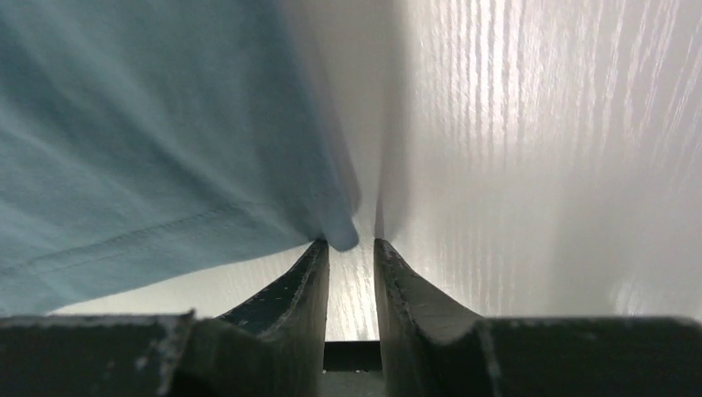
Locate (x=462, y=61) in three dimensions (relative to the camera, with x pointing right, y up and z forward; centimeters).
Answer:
(3.3, 4.1, 11.7)

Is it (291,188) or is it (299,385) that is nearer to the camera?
(299,385)

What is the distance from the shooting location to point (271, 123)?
12.9cm

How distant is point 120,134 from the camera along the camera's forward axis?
13.2 centimetres

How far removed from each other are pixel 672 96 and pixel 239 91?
13.2cm

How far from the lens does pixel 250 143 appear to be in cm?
13.2

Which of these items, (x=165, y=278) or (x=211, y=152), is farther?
(x=165, y=278)

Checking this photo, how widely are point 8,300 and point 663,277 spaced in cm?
27.4

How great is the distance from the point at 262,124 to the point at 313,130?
0.055 ft

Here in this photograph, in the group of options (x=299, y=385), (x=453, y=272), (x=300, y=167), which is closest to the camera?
(x=299, y=385)

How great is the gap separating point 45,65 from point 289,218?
0.295ft

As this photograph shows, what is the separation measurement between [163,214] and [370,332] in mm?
101

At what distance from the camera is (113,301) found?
0.18 meters

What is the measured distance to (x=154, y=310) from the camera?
0.596 feet

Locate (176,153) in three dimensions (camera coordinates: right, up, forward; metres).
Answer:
(-0.060, 0.015, 0.135)

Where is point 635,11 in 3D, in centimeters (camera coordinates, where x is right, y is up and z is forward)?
(7.8, 5.1, 10.7)

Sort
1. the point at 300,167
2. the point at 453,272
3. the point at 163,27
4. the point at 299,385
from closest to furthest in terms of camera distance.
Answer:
the point at 299,385 → the point at 163,27 → the point at 300,167 → the point at 453,272

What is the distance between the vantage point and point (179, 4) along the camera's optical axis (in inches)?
4.40

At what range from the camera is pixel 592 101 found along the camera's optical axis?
11.9 cm

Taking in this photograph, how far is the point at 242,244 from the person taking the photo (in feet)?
0.50

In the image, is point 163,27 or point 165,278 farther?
point 165,278

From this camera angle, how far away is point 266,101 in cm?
12.5

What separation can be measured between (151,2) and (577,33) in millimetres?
121
